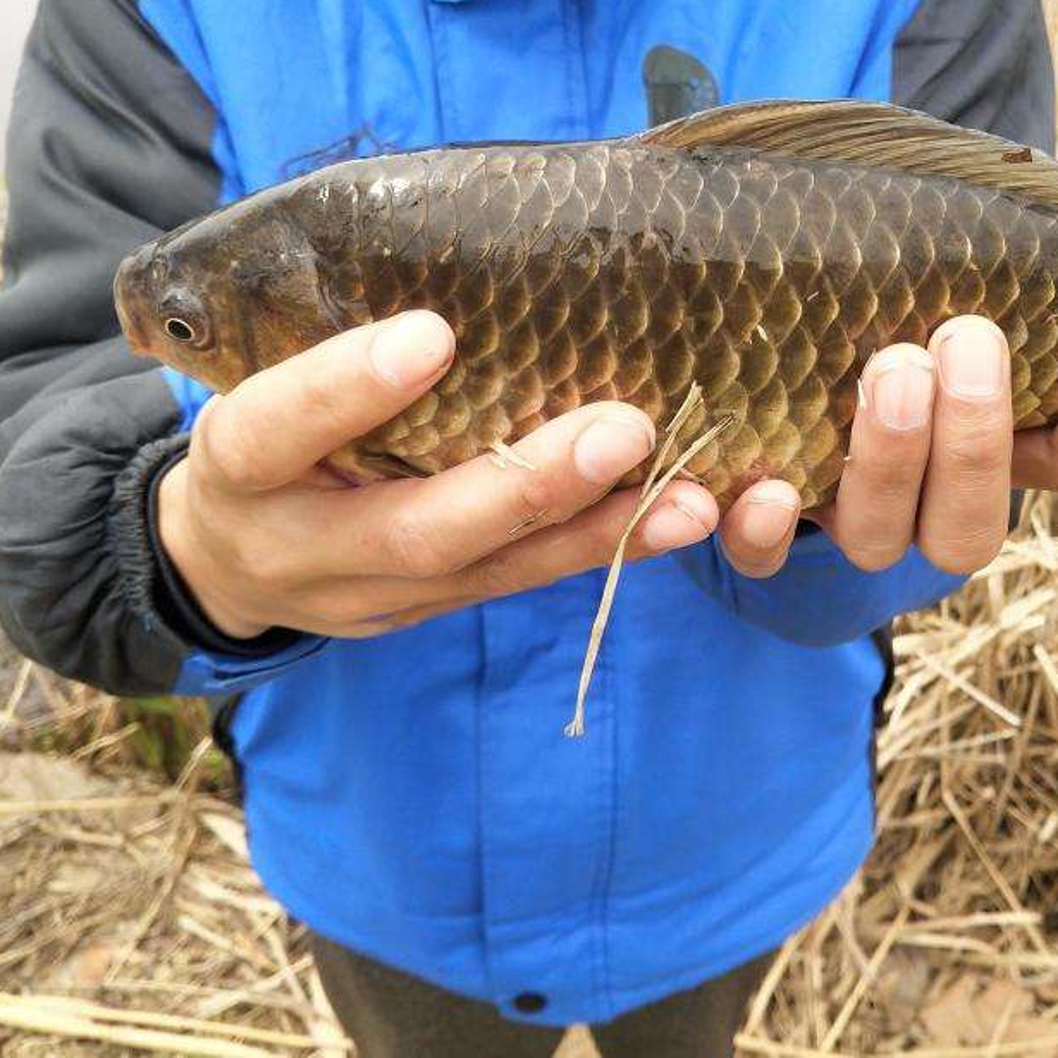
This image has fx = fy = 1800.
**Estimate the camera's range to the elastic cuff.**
58.6 cm

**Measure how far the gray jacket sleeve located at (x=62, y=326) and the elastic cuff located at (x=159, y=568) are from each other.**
10.4 cm

